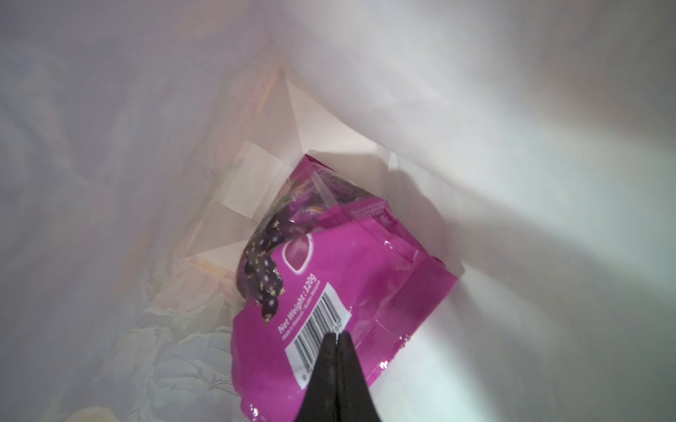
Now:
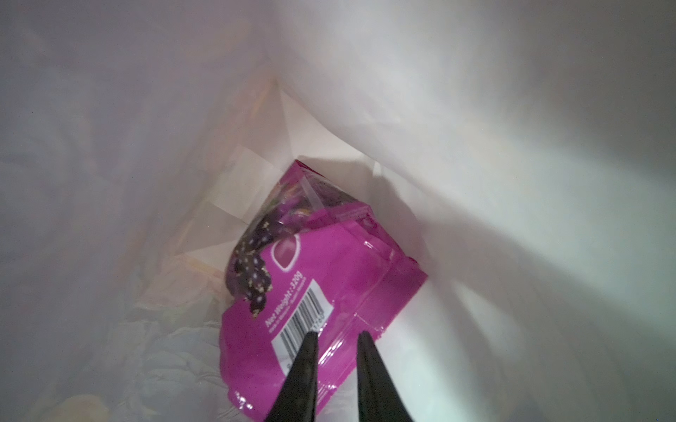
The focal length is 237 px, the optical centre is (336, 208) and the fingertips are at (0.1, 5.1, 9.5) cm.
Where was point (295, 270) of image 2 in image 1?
[308, 273]
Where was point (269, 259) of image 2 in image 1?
[281, 260]
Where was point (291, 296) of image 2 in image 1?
[304, 300]
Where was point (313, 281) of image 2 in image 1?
[328, 284]
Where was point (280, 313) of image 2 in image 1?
[294, 319]
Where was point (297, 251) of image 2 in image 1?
[310, 252]
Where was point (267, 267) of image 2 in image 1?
[279, 269]
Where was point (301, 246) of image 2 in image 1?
[314, 247]
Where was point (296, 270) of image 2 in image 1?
[309, 272]
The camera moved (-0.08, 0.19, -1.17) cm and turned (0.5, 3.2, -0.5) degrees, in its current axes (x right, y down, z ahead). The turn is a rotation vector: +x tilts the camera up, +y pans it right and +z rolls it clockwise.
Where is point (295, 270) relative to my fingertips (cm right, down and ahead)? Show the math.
Same point in image 1: (308, 273)
Lens distortion: small
With the camera's turn undone = (308, 273) rotated by (-0.5, -3.2, 0.5) degrees = (294, 275)
Parallax in y = 275 - 270 = 5 px, too small to triangulate
Estimated depth ~ 16.4 cm
Right of the camera ~ -2.8 cm
Down from the camera ~ 4.0 cm
Offset = (right, down, depth) - fingertips = (-2.8, 4.0, 16.4) - (0.1, 5.1, 9.5) = (-2.9, -1.1, 6.9) cm
Between the fingers? no
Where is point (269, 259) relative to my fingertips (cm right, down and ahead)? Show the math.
Same point in image 1: (281, 260)
Lens distortion: small
With the camera's turn undone = (281, 260) rotated by (-0.5, -3.2, 0.5) degrees = (266, 262)
Parallax in x = 266 - 269 = -3 px, too small to triangulate
Estimated depth ~ 17.9 cm
Right of the camera ~ -5.0 cm
Down from the camera ~ 3.6 cm
Offset = (right, down, depth) - fingertips = (-5.0, 3.6, 17.9) - (0.1, 5.1, 9.5) = (-5.1, -1.5, 8.4) cm
Between the fingers? no
